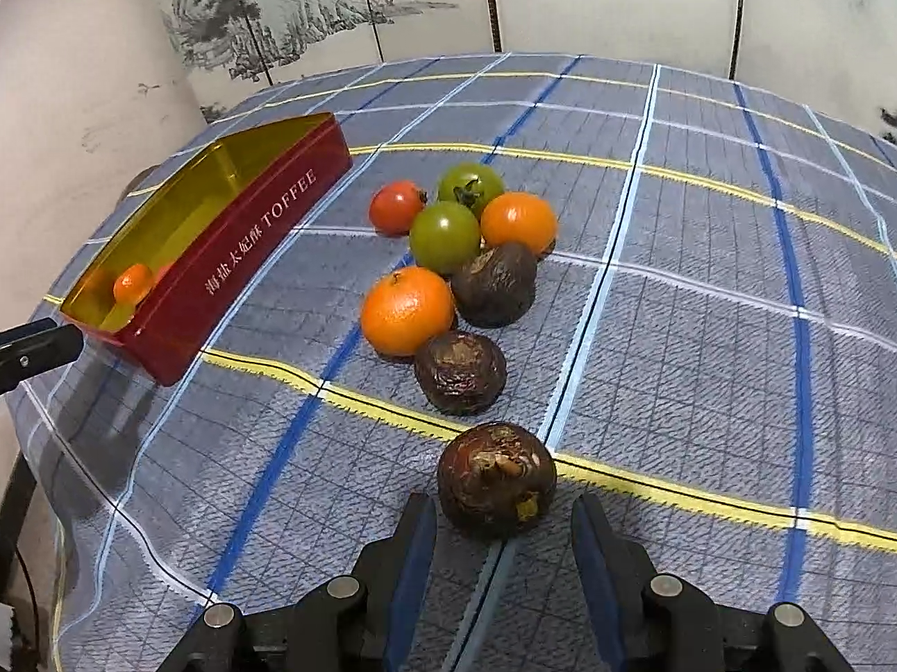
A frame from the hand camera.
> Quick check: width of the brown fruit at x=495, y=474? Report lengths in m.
Just about 0.036 m.
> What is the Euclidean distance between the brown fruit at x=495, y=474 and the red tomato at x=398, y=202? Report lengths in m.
Straight line: 0.172 m.
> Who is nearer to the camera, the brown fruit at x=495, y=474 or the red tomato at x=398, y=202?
I'd say the brown fruit.
